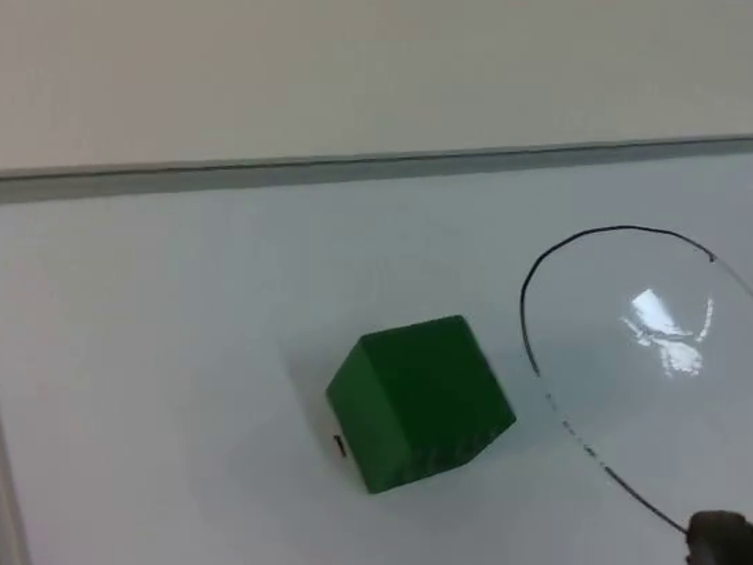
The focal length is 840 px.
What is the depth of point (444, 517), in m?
0.356
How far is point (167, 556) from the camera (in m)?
0.307
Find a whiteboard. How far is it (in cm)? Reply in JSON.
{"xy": [168, 331], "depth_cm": 35.5}
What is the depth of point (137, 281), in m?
0.362
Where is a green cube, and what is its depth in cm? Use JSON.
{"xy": [417, 400], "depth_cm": 31.9}
